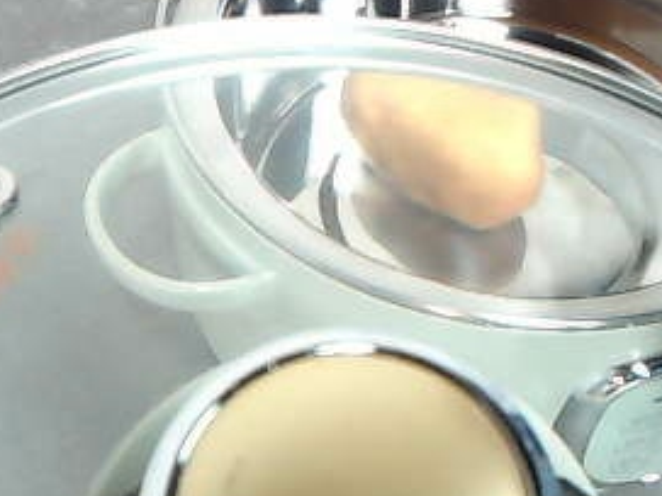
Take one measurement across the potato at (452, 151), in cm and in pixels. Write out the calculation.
True size ≈ 7.5 cm
Endpoints: (349, 125), (543, 174)
Size in pixels = √((543 − 349)² + (174 − 125)²) = 200 px
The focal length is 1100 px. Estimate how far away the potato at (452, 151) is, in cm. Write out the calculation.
Depth = focal length × true size ÷ size in pixels = 1100 × 7.5 ÷ 200 = 41.2 cm
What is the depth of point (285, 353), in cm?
11.8
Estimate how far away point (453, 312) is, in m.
0.301
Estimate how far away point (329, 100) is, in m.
0.415
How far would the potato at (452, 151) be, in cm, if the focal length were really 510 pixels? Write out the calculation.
Depth = focal length × true size ÷ size in pixels = 510 × 7.5 ÷ 200 = 19.1 cm
